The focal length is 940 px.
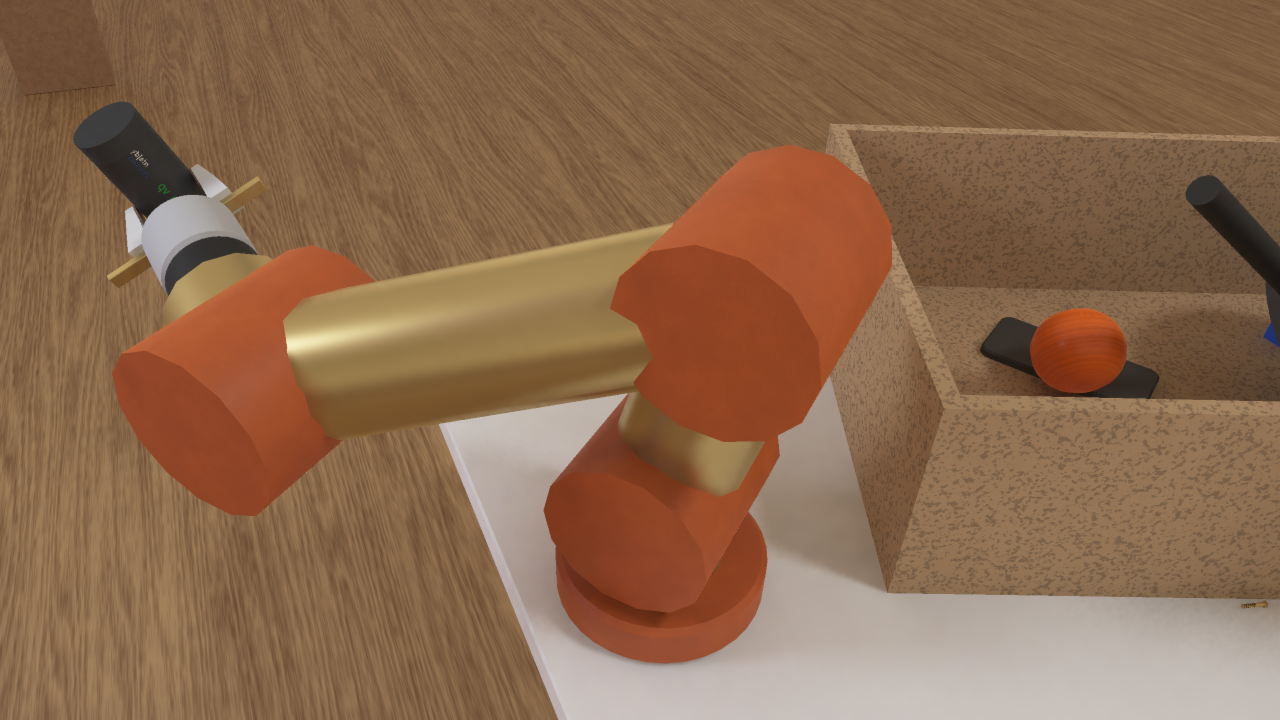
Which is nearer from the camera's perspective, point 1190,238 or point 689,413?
point 689,413

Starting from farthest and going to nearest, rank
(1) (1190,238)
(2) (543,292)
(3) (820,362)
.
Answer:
(1) (1190,238), (2) (543,292), (3) (820,362)

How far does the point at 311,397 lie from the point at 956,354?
59.8cm

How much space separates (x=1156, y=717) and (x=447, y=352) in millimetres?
489

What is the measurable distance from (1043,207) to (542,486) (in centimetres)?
55.5

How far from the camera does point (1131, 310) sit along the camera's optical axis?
93.6cm

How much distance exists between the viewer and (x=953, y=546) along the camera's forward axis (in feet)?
2.041

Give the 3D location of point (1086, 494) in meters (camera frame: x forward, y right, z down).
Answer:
(0.592, 0.283, 0.085)

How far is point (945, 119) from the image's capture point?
114.94 inches

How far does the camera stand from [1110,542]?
0.621m

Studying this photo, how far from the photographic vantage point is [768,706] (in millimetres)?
580

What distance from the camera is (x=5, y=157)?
8.243 feet

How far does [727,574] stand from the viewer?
0.616m

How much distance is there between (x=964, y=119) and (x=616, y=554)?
2.717 metres

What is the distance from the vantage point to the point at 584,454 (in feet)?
1.837

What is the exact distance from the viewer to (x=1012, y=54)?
11.164ft

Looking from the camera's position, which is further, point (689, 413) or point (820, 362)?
point (689, 413)

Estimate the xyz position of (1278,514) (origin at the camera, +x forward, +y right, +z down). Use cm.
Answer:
(60.5, 41.3, 10.0)

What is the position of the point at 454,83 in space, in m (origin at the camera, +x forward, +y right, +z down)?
(3.017, -0.598, -0.891)

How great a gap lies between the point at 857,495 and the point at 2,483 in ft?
4.973

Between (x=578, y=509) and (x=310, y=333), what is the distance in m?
0.183

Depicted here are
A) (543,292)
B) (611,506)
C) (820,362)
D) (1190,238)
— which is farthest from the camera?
(1190,238)

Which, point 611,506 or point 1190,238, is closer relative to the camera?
point 611,506
